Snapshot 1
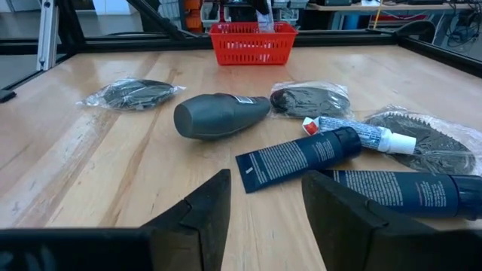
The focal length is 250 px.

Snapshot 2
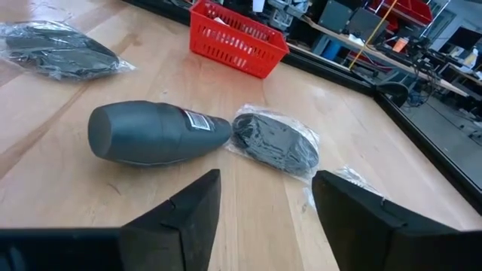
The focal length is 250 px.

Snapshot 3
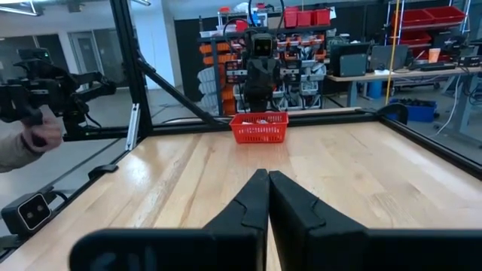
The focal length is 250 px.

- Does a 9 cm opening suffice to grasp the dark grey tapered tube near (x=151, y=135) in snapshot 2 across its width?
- Yes.
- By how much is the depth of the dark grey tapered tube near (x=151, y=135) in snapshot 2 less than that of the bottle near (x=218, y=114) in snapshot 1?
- 7.3 cm.
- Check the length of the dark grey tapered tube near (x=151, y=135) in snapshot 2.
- 10.8 cm.
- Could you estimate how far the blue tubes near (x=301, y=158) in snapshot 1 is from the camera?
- 20.3 cm.
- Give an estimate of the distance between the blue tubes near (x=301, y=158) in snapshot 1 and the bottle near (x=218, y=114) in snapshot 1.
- 8.6 cm.
